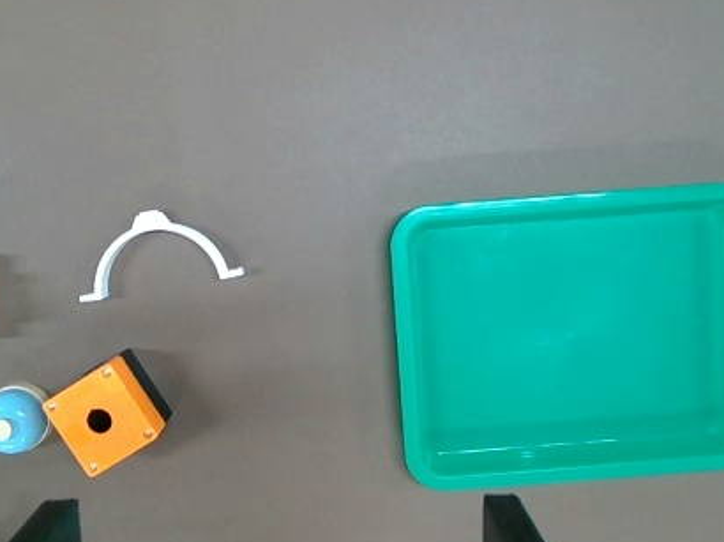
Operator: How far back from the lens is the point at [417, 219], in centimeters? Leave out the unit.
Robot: 60.9
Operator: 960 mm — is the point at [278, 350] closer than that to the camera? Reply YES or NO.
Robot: YES.
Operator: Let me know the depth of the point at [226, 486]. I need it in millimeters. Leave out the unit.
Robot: 657
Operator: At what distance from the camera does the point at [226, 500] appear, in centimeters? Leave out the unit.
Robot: 65.8
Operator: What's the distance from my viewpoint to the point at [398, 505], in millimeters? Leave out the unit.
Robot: 667
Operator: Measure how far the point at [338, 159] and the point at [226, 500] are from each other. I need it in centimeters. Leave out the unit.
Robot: 34.4
